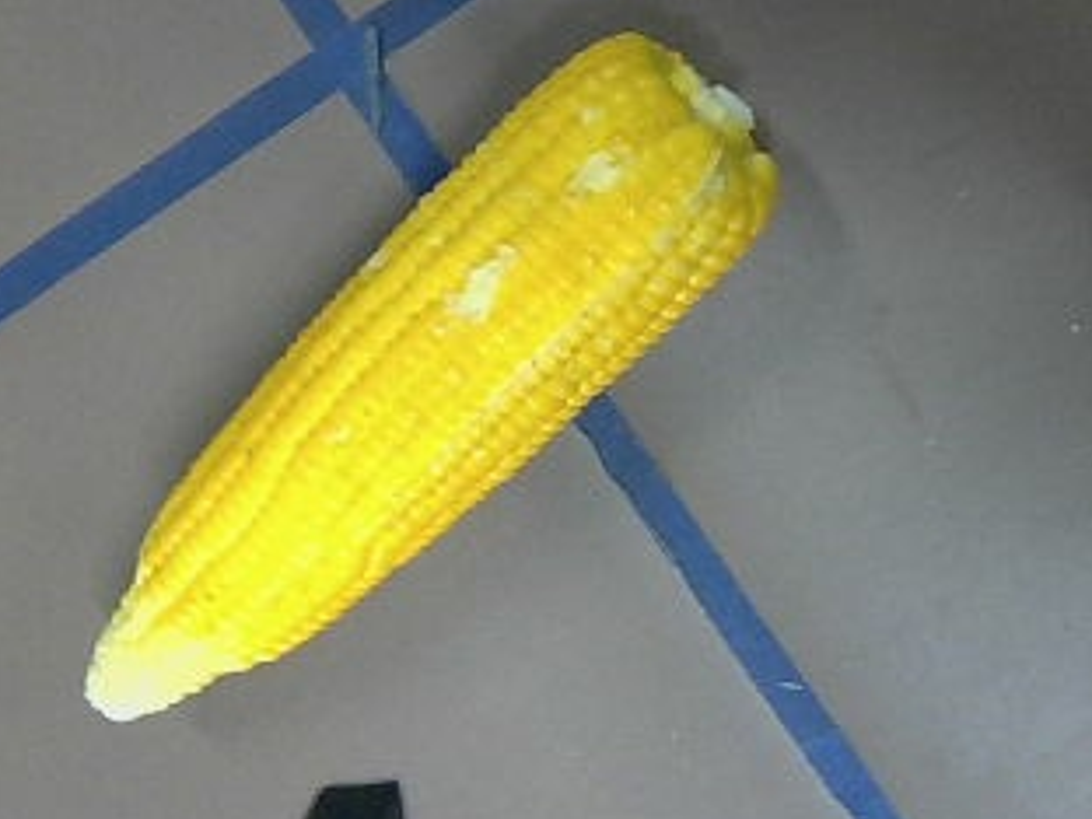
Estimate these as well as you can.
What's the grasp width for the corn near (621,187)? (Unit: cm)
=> Roughly 5.3 cm.
